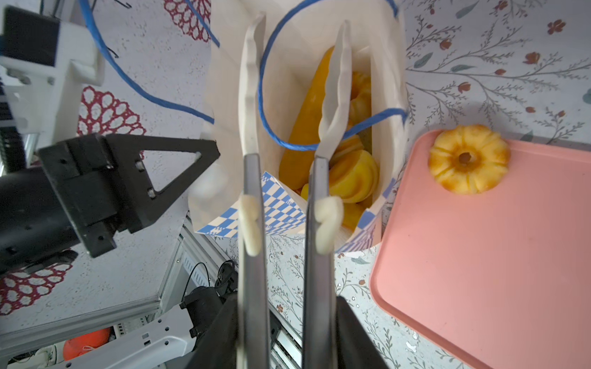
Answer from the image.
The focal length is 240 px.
Estimate the real-world distance between the spot at pixel (512, 195) and the spot at pixel (255, 78). (in cm) Just the number. Answer: 35.8
Can you measure the spot at pixel (387, 220) to the spot at pixel (449, 4)? (in cm) Just the number. Answer: 33.6
Tell me which of the spot at pixel (449, 4) and the spot at pixel (255, 78) is more distant from the lens. Answer: spot at pixel (449, 4)
